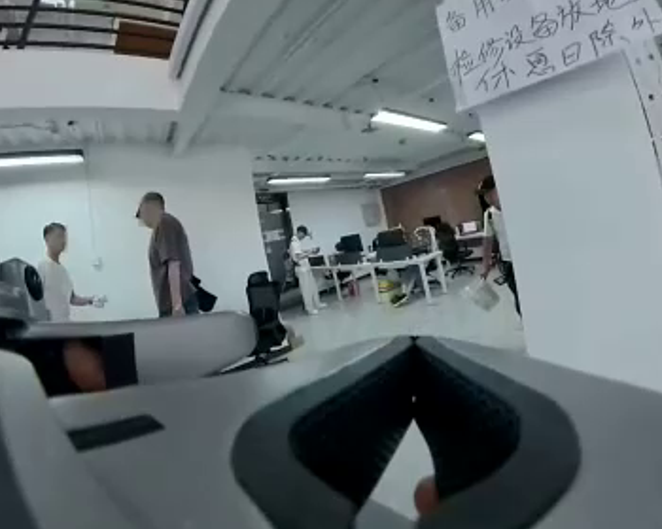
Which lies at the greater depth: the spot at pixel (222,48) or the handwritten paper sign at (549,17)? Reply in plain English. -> The spot at pixel (222,48) is farther.
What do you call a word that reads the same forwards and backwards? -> It is called a palindrome.
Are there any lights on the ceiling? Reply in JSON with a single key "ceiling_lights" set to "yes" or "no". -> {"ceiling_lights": "yes"}
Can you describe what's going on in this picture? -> A gripper's dark-edged jaws fill the foreground of a bright, white-walled office where several people are standing or walking near desks and chairs.
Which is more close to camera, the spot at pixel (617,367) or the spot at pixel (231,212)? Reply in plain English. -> Closer: the spot at pixel (617,367)
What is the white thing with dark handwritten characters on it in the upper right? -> It is a sheet of paper with handwritten Chinese writing.
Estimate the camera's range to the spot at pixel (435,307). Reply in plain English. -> The camera is 422.6 cm from the spot at pixel (435,307).
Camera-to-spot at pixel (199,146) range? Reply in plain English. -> The spot at pixel (199,146) sits about 338.7 cm away.
